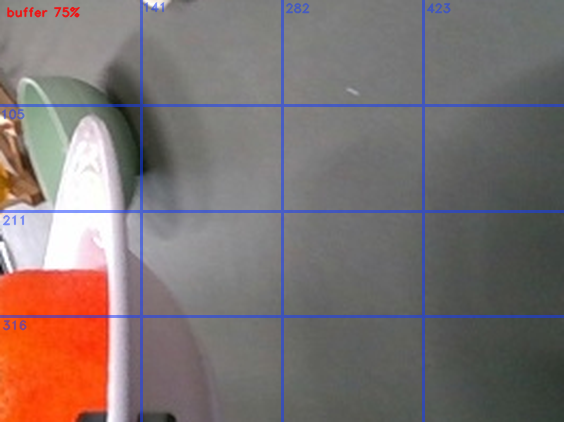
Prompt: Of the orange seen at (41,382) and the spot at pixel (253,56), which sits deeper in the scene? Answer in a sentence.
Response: Of the orange seen at (41,382) and the spot at pixel (253,56), the one farther from the camera is the spot at pixel (253,56).

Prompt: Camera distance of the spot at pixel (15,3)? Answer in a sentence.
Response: The depth at the spot at pixel (15,3) is 30.1 inches.

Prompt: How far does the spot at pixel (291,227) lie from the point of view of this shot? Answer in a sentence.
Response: The spot at pixel (291,227) has a depth from the camera of 16.6 inches.

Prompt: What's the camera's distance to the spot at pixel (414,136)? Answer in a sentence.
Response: The depth at the spot at pixel (414,136) is 12.3 inches.

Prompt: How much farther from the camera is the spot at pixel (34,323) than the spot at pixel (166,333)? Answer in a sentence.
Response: Seen from the camera, the spot at pixel (34,323) lies further off than the spot at pixel (166,333) by about 1.3 inches.

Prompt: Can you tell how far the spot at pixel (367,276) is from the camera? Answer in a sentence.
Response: The photo places the spot at pixel (367,276) at a depth of 14.8 inches.

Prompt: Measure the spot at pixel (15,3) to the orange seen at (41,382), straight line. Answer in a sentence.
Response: Measured point to point, the spot at pixel (15,3) and the orange seen at (41,382) are 25.6 inches apart.

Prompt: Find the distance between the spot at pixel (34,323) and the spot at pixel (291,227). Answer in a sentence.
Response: The spot at pixel (291,227) lies at a distance from the spot at pixel (34,323) of about 9.0 inches.

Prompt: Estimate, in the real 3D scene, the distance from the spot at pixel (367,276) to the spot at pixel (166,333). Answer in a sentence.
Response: Going straight from the spot at pixel (367,276) to the spot at pixel (166,333) covers 8.3 inches.

